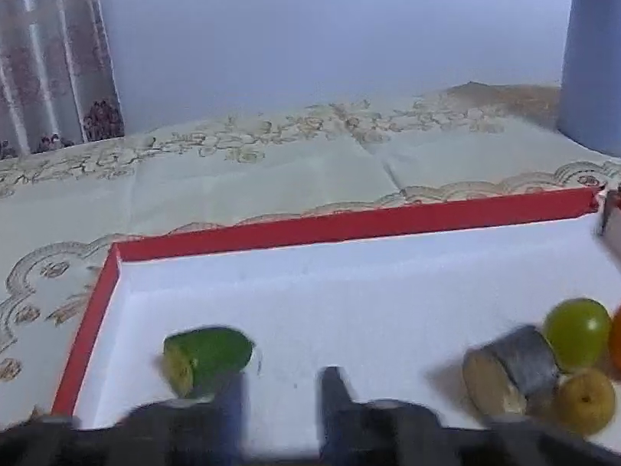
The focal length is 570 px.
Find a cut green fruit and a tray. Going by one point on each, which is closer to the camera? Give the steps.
Cut green fruit: pixel (200, 356), depth ≈ 24.3 cm
Tray: pixel (383, 294), depth ≈ 30.9 cm
Depths: 24.3 < 30.9
Answer: cut green fruit
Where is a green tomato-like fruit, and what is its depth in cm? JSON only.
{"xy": [578, 326], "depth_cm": 23.1}
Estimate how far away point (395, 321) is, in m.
0.288
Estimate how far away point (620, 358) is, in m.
0.225
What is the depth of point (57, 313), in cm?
32.4
